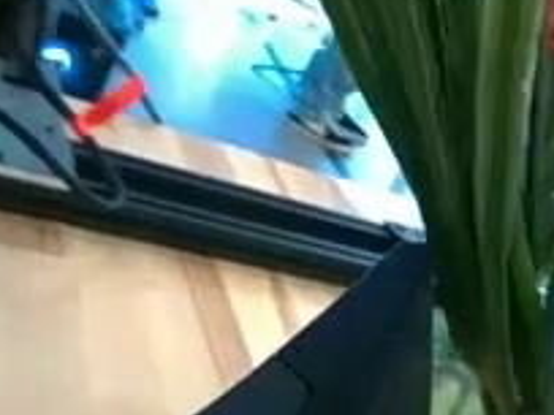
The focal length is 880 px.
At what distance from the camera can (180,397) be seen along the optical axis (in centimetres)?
43.7

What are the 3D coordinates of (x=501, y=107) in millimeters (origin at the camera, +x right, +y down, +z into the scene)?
(25, -11, 97)

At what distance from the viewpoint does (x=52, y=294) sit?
1.542ft

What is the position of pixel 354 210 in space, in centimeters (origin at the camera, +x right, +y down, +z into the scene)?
(6.3, 0.2, 70.2)

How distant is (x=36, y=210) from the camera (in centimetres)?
52.2

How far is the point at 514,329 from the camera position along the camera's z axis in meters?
0.104

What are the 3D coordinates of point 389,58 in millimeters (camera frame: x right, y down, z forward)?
(13, -16, 96)

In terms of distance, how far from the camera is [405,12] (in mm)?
95

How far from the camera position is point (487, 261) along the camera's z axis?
10.3 centimetres

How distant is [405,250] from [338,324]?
2.1 centimetres

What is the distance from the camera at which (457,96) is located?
0.098 m

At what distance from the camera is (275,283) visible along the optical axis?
568mm

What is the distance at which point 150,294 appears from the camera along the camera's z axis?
503 mm
